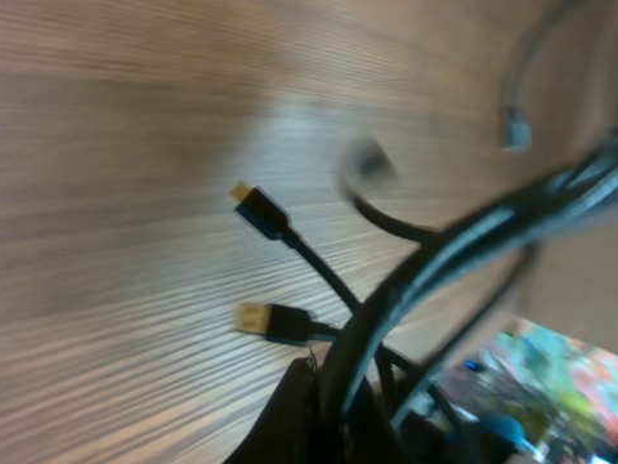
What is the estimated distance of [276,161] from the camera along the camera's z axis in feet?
0.99

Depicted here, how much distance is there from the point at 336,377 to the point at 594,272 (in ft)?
2.90

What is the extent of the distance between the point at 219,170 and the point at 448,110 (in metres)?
0.28

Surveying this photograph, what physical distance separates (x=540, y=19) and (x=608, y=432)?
2.37m

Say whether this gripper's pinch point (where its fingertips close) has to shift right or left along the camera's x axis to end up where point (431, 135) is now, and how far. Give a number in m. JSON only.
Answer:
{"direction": "right", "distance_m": 0.125}

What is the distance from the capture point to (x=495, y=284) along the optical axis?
713mm

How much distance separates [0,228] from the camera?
20.1 centimetres

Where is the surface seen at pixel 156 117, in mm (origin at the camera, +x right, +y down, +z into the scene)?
(-84, -63, 234)

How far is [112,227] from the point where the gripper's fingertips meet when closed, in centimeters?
18.4

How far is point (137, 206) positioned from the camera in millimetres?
242

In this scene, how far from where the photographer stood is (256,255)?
31.5cm

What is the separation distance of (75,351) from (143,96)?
149mm

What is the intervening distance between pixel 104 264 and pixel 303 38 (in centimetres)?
19.3

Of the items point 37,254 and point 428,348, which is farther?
point 428,348

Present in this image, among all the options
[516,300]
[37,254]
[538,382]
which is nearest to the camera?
[37,254]

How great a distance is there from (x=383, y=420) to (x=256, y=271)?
0.26 metres

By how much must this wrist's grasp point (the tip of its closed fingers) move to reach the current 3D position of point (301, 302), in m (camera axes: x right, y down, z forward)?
(-0.009, 0.028, 0.272)

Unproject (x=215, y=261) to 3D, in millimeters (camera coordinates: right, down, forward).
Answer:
(-64, 20, 291)

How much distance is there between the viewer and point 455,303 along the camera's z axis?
61.2 centimetres

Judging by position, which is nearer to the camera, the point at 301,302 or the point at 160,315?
the point at 160,315

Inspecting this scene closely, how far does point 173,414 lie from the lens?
0.31 meters

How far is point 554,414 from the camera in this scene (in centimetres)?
219.4

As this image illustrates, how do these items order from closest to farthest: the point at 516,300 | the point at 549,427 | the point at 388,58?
1. the point at 388,58
2. the point at 516,300
3. the point at 549,427

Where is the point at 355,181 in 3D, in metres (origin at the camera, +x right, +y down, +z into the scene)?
(0.042, -0.045, 0.367)

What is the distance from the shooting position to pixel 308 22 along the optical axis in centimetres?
28.3

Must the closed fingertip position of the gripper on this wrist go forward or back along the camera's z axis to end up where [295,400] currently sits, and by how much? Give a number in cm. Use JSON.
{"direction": "back", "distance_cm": 2.3}

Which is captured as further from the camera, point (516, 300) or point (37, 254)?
point (516, 300)
